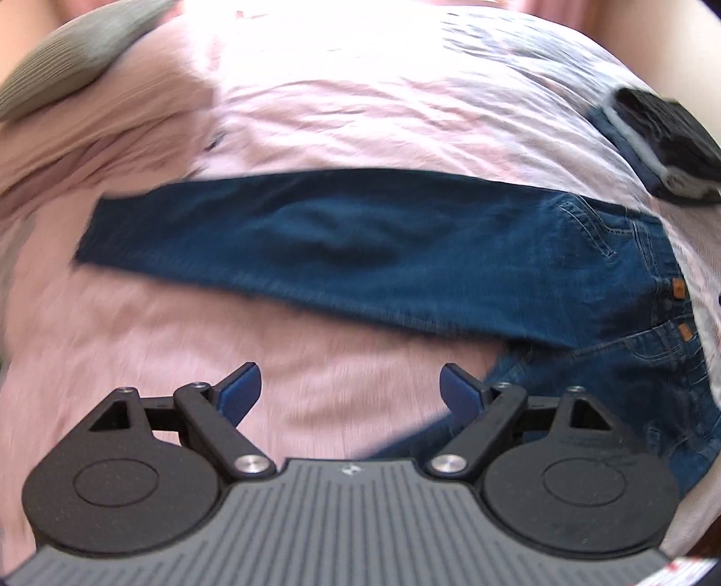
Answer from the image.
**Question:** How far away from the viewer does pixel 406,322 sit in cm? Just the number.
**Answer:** 31.7

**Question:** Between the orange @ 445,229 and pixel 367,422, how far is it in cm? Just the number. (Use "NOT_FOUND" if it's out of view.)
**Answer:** NOT_FOUND

